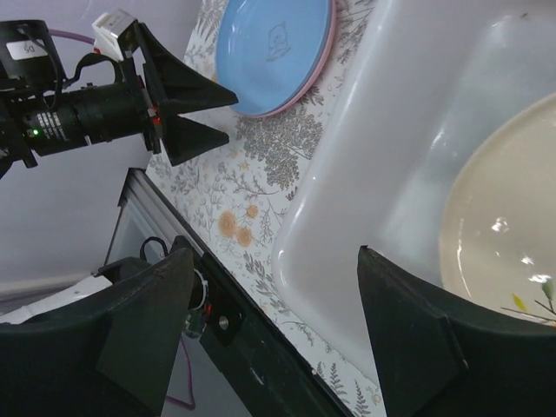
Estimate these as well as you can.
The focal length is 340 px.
The left/right displacement of the light blue plate at column 271, row 43 relative to the tool tip is 1 cm left.
From the fingertips, the distance to the cream plate at column 499, row 226 comes to 17 cm.
The approach-axis offset between the TCP and the light blue plate at column 271, row 43 is 37 cm.
